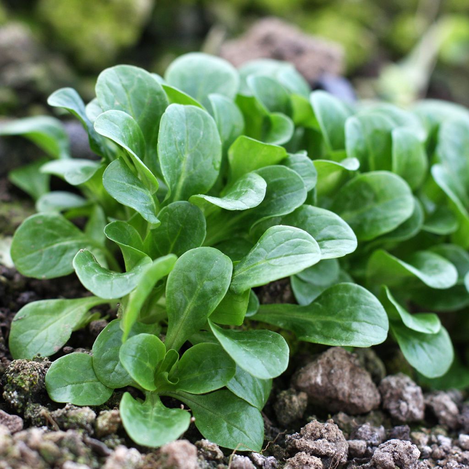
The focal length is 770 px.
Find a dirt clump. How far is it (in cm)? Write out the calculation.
Pixel: (338, 383)
Edges: (301, 368), (379, 399)
Apparent size = sqrt((379 - 301)^2 + (399 - 368)^2) = 84 px
Real size: about 3.2 cm
Distance from the camera = focal length * real size / apparent size = 770 * 3.2 / 84 = 29.3 cm
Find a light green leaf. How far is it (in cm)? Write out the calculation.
Pixel: (332, 318)
Edges: (252, 317), (387, 319)
Apparent size = sqrt((387 - 252)^2 + (319 - 317)^2) = 135 px
Real size: about 4.9 cm
Distance from the camera = focal length * real size / apparent size = 770 * 4.9 / 135 = 27.9 cm
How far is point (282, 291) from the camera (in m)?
0.307
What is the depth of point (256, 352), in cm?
25.0
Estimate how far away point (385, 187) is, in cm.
30.7
